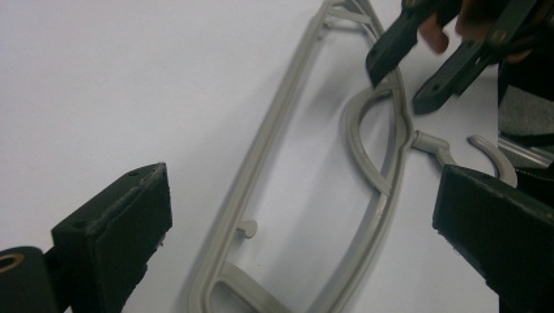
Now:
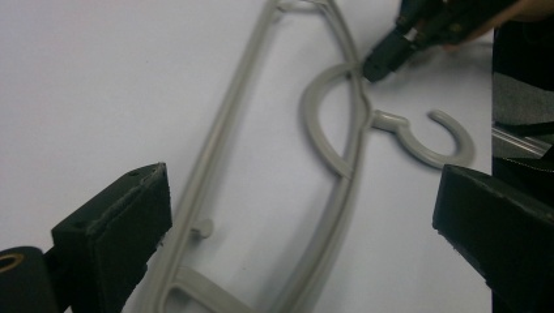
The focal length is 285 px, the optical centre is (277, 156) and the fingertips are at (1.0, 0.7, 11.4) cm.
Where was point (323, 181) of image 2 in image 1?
[362, 195]
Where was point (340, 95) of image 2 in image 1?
[381, 114]
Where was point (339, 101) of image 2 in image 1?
[380, 119]
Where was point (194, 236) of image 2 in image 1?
[238, 235]
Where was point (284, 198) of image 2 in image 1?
[324, 207]
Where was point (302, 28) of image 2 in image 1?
[344, 46]
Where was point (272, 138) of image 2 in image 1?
[314, 151]
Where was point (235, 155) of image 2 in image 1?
[277, 163]
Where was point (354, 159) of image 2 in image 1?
[394, 177]
